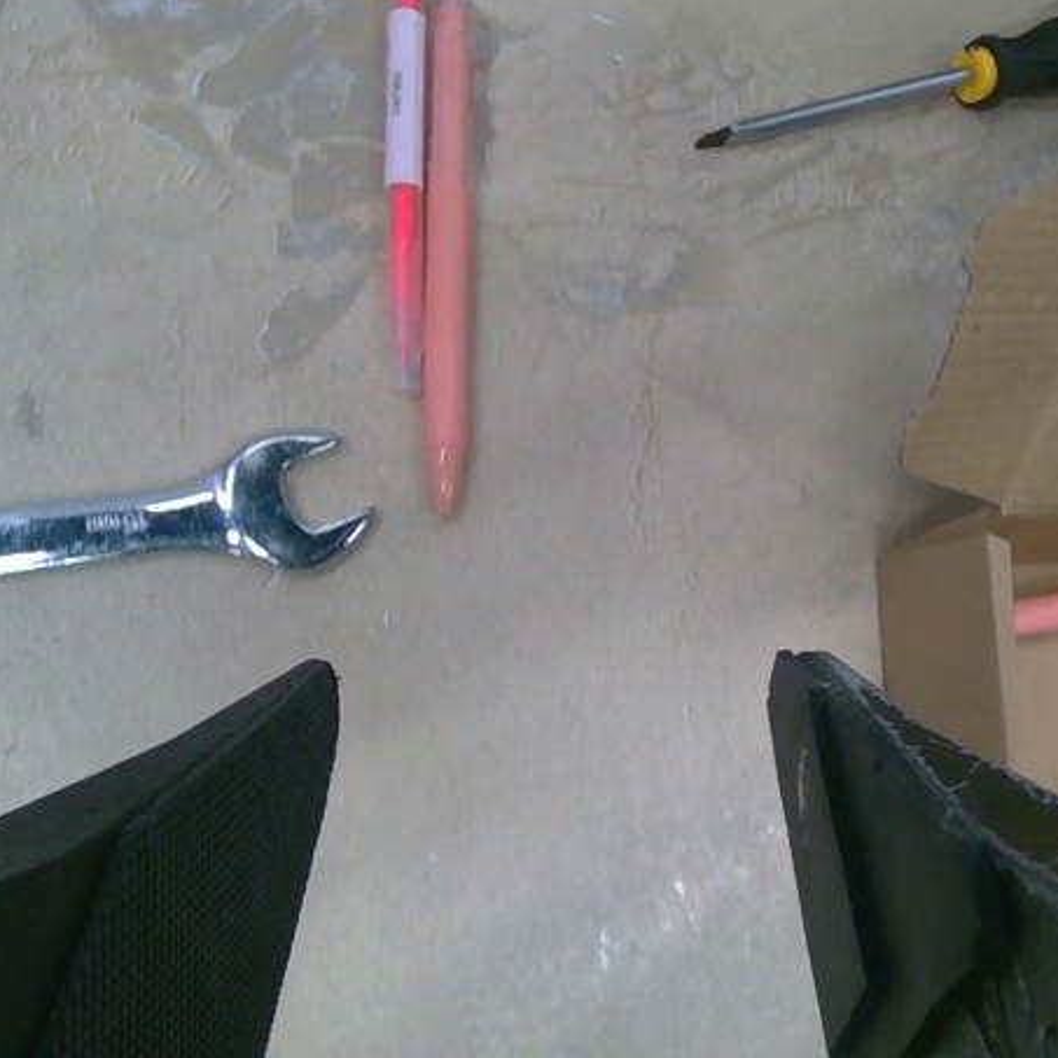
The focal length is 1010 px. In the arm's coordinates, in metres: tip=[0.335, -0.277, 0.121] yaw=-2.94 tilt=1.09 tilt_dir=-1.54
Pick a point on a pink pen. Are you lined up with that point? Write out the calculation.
Pink pen: pixel (405, 19)
Where the gripper would land if lowered straight down: (449, 693)
Offset right in the image ≈ -0.022 m
Offset up in the image ≈ 0.170 m
Image right, in the arm's axes = (cos(yaw), sin(yaw)) = (cos(-2.94), sin(-2.94)) = (-0.980, -0.200)
Image up, in the arm's axes = (-sin(yaw), cos(yaw)) = (0.200, -0.980)
Move = offset right * image right + offset up * image up = -0.022 * (-0.980, -0.200) + 0.170 * (0.200, -0.980) = (0.056, -0.162) m
Target = tip + move = (0.335, -0.277) + (0.056, -0.162) = (0.391, -0.439) m
Length of the move = sqrt(0.056^2 + (-0.162)^2) = 0.171 m
Lined up (within 0.02 m)? 0.171 >= 0.02, so no
